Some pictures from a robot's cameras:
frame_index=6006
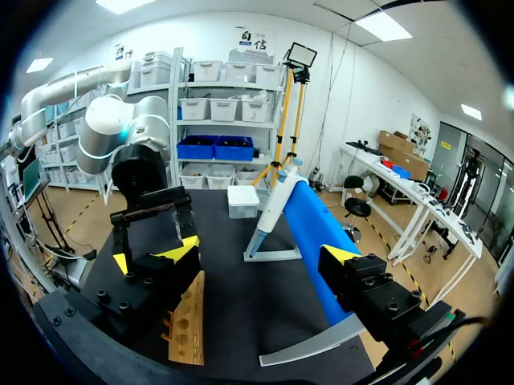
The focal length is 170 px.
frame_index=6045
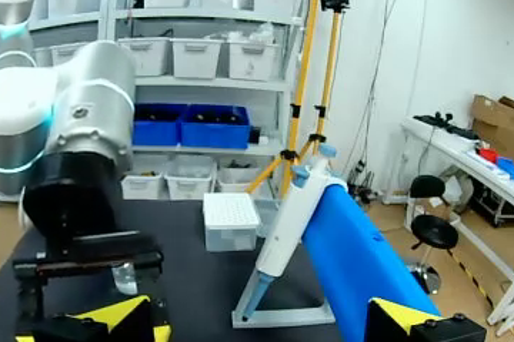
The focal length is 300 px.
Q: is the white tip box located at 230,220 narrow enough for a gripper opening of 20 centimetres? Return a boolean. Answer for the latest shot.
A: true
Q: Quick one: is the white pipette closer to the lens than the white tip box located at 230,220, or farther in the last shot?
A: closer
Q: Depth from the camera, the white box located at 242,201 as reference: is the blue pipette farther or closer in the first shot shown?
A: closer
